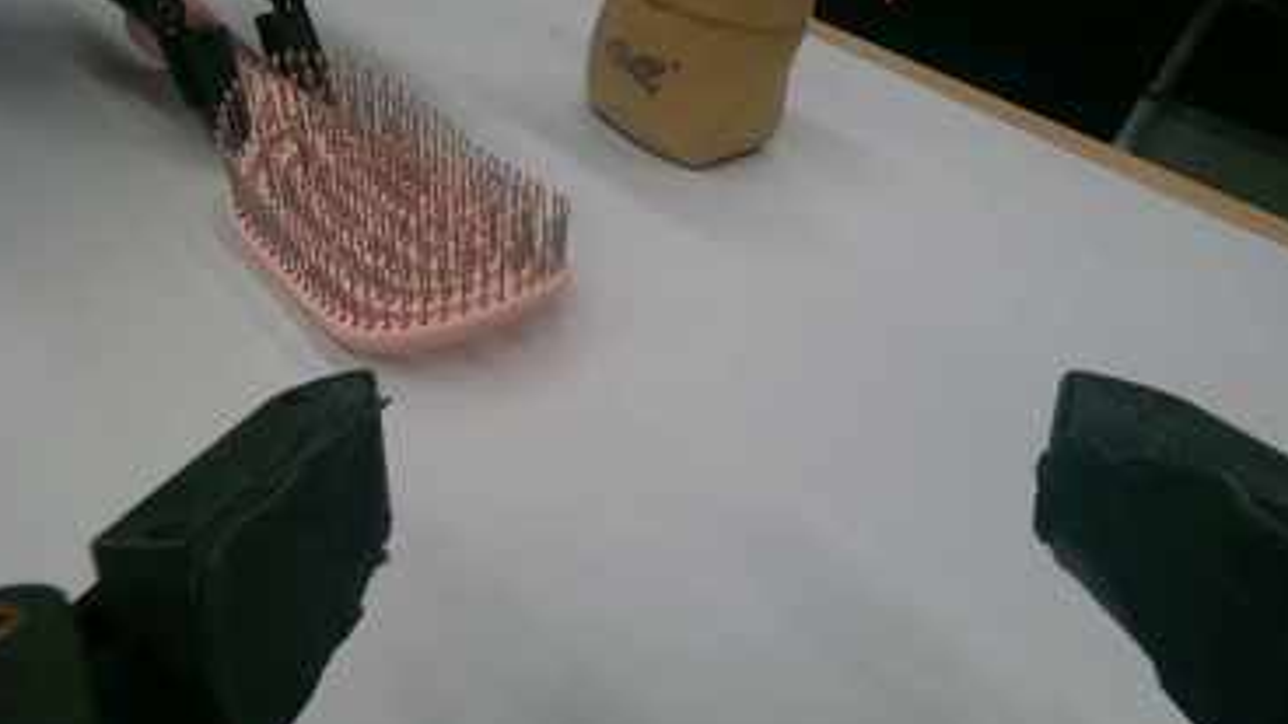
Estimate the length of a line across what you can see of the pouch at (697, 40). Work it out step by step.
Physical size ≈ 7.7 cm
Endpoints: (601, 13), (789, 67)
Apparent size = √((789 - 601)² + (67 - 13)²) = 196 px
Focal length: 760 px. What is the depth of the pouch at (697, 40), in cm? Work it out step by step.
Depth = focal length · physical size / apparent size = 760 · 7.7 / 196 = 29.9 cm
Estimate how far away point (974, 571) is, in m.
0.18
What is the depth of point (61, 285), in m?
0.20
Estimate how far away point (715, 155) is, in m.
0.30
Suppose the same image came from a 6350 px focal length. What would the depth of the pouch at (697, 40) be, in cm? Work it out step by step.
Depth = focal length · physical size / apparent size = 6350 · 7.7 / 196 = 249.5 cm
